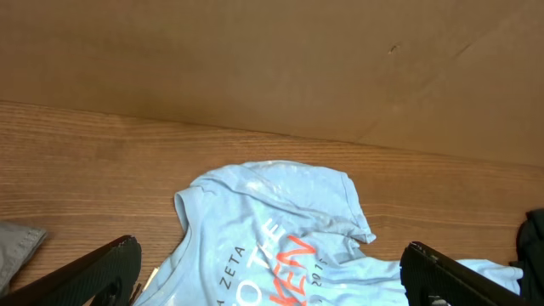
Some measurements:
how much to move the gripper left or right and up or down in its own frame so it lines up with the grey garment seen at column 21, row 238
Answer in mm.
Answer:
257 millimeters left, 128 millimeters down.
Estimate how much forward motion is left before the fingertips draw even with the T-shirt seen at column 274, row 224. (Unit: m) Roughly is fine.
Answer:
Around 0.27 meters.
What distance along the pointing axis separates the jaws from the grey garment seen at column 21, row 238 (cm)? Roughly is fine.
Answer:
Around 14 centimeters.
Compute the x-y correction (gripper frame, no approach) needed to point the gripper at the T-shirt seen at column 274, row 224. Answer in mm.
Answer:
2 millimeters right, 218 millimeters down.
